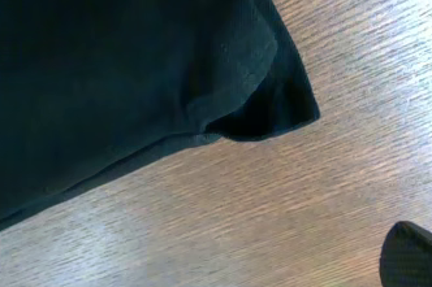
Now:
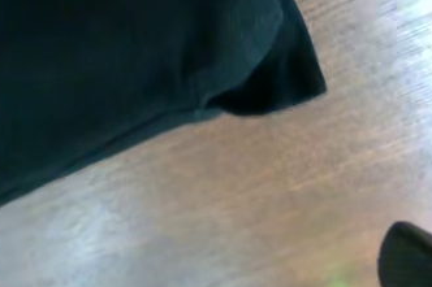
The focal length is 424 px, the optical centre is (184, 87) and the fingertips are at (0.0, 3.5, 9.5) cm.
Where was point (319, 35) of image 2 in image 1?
[312, 64]
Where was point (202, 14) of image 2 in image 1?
[201, 45]
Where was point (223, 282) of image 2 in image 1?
out of view
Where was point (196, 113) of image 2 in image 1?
[196, 138]
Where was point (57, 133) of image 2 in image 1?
[63, 156]
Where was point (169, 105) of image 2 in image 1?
[170, 131]
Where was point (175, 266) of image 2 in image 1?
[176, 286]
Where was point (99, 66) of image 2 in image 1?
[104, 93]
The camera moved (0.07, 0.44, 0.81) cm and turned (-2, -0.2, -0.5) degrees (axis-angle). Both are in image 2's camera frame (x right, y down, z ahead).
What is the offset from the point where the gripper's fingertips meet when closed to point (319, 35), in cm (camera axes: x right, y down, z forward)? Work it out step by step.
Same point in image 1: (312, 64)
Lens distortion: small
Without the rotation = (312, 64) rotated by (2, 0.2, 0.5) degrees = (314, 50)
Shift in y = 50 - 35 = 15 px
Pixels from centre = 50 - 87 = -37 px
Depth = (focal length * move down - pixels from centre * move ahead) / shift = (424 * 0.44 - (-37) * 0.81) / 15 = (186.56 - (-29.97)) / 15 = 216.53 / 15 = 14.4 cm
Right of the camera = (x - centre x) * depth / focal length = (319 - 184) * 14.4 / 424 = 4.6 cm
Down from the camera = (y - centre y) * depth / focal length = (35 - 87) * 14.4 / 424 = -1.8 cm
Offset = (right, down, depth) - fingertips = (4.6, -1.8, 14.4) - (0.0, 3.5, 9.5) = (4.6, -5.3, 4.9) cm
Between the fingers? no
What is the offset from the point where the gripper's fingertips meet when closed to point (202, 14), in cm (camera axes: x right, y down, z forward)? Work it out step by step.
Same point in image 1: (201, 45)
Lens distortion: small
Without the rotation = (201, 45) rotated by (2, 0.2, 0.5) degrees = (203, 30)
Shift in y = 30 - 14 = 16 px
Pixels from centre = 30 - 87 = -57 px
Depth = (focal length * move down - pixels from centre * move ahead) / shift = (424 * 0.44 - (-57) * 0.81) / 16 = (186.56 - (-46.17)) / 16 = 232.73 / 16 = 14.5 cm
Right of the camera = (x - centre x) * depth / focal length = (202 - 184) * 14.5 / 424 = 0.6 cm
Down from the camera = (y - centre y) * depth / focal length = (14 - 87) * 14.5 / 424 = -2.5 cm
Offset = (right, down, depth) - fingertips = (0.6, -2.5, 14.5) - (0.0, 3.5, 9.5) = (0.6, -6.0, 5.0) cm
Between the fingers? no
